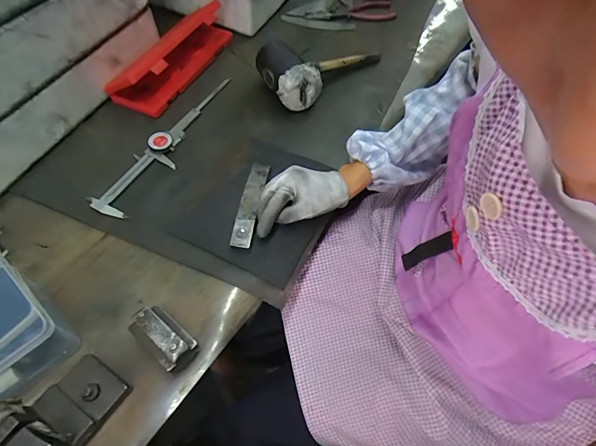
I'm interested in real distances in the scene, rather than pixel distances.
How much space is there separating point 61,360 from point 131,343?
74mm

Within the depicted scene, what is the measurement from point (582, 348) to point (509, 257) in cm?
7.2

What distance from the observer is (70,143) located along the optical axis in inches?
22.72

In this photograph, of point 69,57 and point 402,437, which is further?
point 69,57

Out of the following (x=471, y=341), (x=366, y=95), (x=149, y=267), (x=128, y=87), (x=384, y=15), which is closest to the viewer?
(x=471, y=341)

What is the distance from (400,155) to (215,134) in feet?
0.974

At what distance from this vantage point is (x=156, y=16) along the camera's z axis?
0.708m

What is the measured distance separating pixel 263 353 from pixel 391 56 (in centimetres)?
63.6

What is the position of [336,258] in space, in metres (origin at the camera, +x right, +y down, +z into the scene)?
(0.059, 0.055, 0.559)

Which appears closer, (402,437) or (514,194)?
(514,194)

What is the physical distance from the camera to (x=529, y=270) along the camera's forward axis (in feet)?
0.834

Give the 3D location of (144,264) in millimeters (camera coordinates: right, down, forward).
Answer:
(-200, 54, 471)

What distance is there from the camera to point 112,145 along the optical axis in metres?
0.618

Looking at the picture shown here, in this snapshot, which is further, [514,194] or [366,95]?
[366,95]

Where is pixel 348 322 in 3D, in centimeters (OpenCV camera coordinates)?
(7.5, 14.9, 54.0)

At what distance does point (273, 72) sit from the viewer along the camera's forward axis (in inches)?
24.02

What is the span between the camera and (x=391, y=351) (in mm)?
509

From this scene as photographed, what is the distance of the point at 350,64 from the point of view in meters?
0.695

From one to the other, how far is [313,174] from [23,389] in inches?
16.37

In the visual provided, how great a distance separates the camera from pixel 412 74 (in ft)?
2.350

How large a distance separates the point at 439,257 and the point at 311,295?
20.1cm

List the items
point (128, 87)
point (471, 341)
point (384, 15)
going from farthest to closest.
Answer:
1. point (384, 15)
2. point (128, 87)
3. point (471, 341)

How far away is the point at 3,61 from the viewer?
0.460 meters
